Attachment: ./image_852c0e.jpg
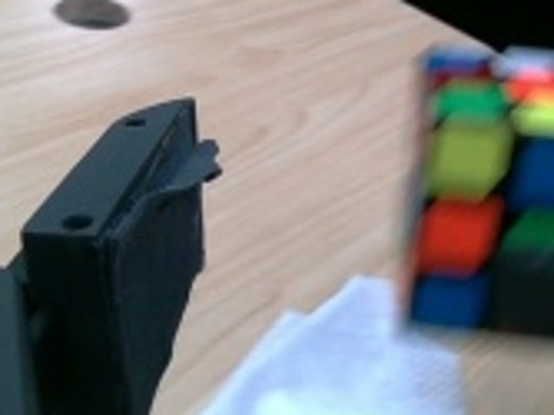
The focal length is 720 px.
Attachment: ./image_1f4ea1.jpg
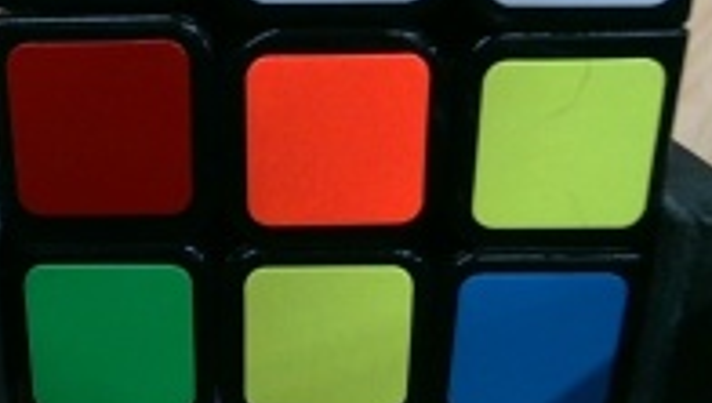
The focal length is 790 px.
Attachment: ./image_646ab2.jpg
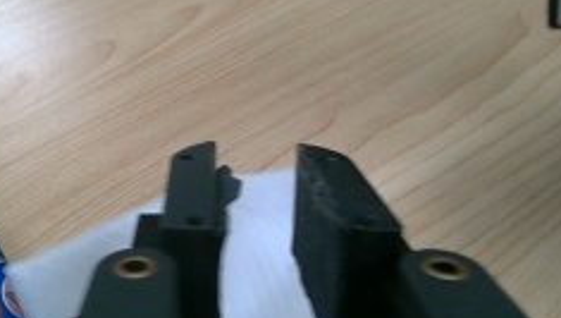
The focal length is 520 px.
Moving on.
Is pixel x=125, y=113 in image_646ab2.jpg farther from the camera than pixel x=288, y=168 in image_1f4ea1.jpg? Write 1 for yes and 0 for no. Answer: 1
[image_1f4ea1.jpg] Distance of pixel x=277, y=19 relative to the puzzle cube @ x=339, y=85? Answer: around 0.8 cm
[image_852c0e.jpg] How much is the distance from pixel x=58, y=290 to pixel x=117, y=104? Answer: around 34.9 cm
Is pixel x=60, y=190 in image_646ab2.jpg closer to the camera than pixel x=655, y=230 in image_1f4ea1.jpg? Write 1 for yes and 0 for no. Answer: 0
